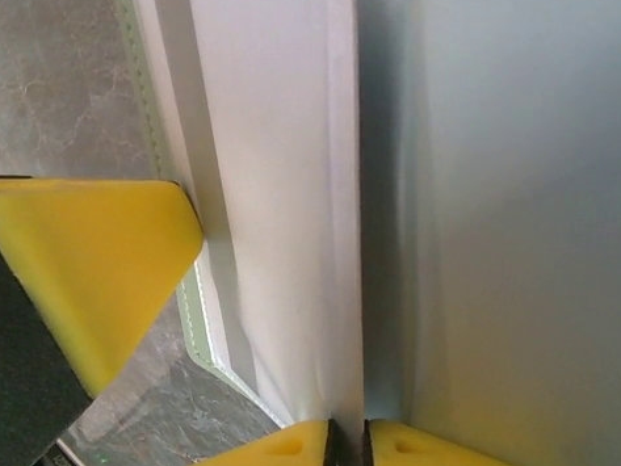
Operator: I'd like the distance from the camera to the surface at x=415, y=429.
Robot: 3.2 in
Operator: Give me the range from the camera to the surface at x=288, y=74.
Robot: 2.8 in
Operator: Check if the surface at x=62, y=450 is closer to camera than the surface at x=0, y=277.
Robot: no
Operator: how far away is the surface at x=8, y=330 from the camera in this shot
Robot: 3.0 in
Operator: depth of the surface at x=285, y=159
Robot: 3.0 in
Operator: How far does the surface at x=193, y=59 lie from the point of view of this shot?
Robot: 3.6 in
